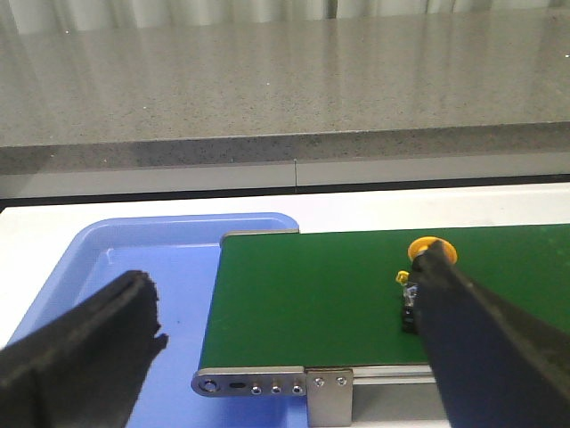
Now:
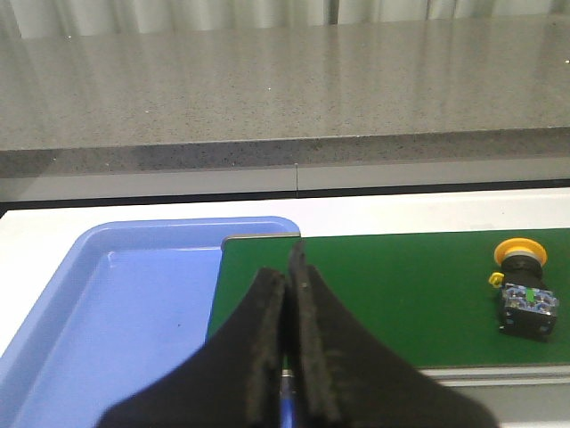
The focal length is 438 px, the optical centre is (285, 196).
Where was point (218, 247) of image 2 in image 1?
[217, 244]
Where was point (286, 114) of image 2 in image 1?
[285, 110]
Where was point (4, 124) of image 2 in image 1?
[2, 120]
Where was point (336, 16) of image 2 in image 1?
[335, 10]
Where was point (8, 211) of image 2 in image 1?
[6, 208]
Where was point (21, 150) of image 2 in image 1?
[19, 146]
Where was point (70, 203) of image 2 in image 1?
[69, 200]
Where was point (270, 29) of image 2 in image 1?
[268, 24]
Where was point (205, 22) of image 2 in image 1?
[203, 17]
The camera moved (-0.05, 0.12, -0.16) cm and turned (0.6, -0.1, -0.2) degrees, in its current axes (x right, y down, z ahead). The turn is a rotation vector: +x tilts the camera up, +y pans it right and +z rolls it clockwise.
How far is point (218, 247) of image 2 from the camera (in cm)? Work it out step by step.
In image 1: (217, 244)
Lens distortion: small
Without the rotation = (217, 244) rotated by (-0.6, 0.1, 0.2) degrees = (218, 248)
Disparity in y = 248 - 247 = 1 px, too small to triangulate
Depth ≈ 52.4 cm
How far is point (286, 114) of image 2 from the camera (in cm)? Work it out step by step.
In image 1: (285, 110)
Lens distortion: small
Without the rotation = (285, 110) rotated by (-0.6, 0.1, 0.2) degrees = (286, 115)
Disparity in y = 115 - 114 = 1 px, too small to triangulate
Depth ≈ 62.2 cm
